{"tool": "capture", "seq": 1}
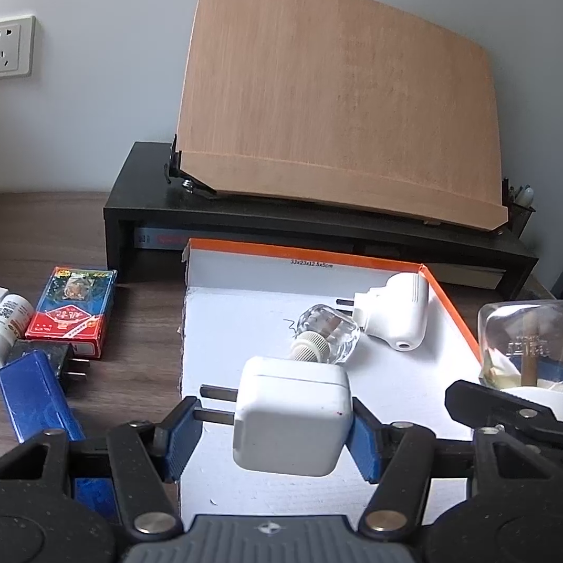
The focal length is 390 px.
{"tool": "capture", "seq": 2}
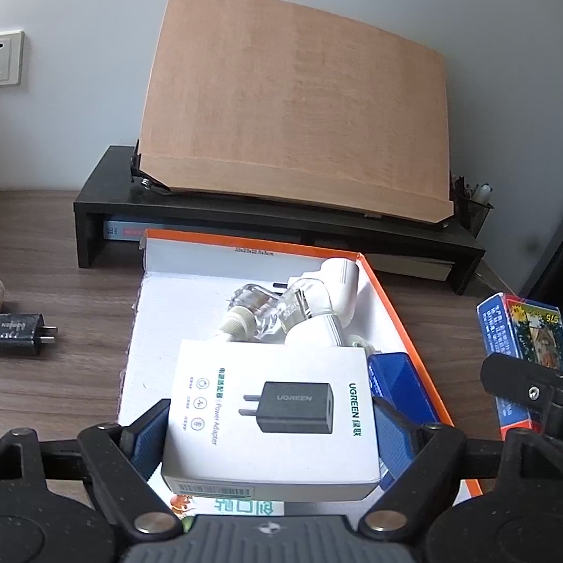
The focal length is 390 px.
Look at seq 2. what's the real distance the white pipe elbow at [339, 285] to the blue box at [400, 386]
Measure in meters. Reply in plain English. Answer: They're about 0.12 m apart.
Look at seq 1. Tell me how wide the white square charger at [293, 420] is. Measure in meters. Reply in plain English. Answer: That'd be about 0.04 m.
